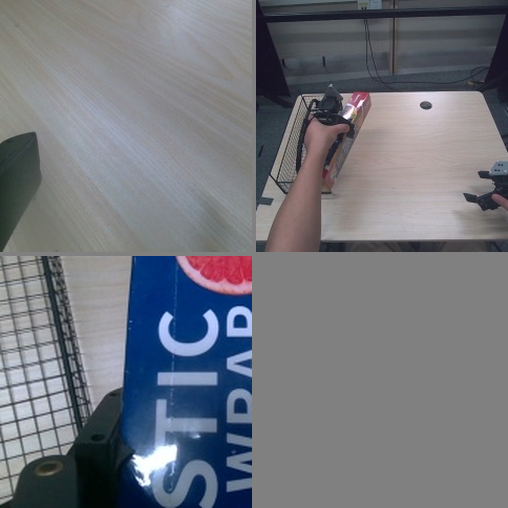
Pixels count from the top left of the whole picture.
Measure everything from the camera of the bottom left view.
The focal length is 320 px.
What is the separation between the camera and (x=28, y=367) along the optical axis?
257 millimetres

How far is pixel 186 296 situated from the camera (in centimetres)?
7.9

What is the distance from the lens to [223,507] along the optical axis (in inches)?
2.63

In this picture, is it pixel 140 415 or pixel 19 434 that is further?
pixel 19 434

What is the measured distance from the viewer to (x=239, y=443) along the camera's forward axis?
0.069 m

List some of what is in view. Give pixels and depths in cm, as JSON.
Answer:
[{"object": "box", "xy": [221, 389], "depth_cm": 7.2}]

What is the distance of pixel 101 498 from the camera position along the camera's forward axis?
7.4 centimetres

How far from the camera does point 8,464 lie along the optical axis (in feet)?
0.822

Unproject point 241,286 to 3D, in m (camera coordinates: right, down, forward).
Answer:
(0.029, -0.024, 0.077)

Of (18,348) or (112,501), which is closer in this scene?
(112,501)

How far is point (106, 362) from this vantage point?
0.840ft

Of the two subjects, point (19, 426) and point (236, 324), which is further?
point (19, 426)

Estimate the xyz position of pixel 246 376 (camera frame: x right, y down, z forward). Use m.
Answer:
(0.028, -0.001, 0.072)

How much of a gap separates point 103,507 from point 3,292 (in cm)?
23.0

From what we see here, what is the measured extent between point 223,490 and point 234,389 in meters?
0.023

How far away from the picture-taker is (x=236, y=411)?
71mm

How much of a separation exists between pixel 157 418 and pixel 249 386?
0.91 inches

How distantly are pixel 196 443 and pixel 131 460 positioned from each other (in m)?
0.015
